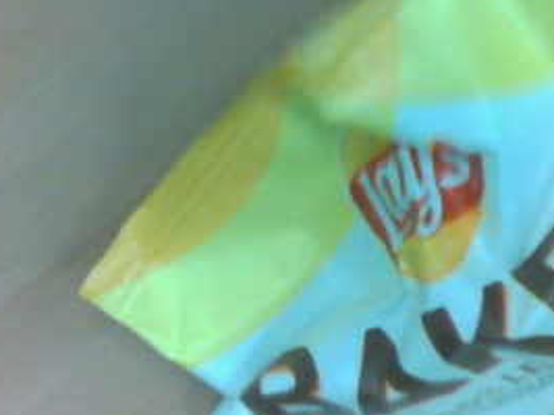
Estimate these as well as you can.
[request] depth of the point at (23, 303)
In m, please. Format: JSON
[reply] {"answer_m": 0.218}
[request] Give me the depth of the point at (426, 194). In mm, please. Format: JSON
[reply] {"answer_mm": 184}
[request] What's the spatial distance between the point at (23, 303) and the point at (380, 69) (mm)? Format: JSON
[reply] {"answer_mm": 80}
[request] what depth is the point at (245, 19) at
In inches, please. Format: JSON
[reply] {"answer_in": 8.6}
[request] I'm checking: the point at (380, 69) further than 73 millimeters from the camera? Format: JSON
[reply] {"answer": true}
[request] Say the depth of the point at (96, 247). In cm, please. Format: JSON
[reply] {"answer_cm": 21.9}
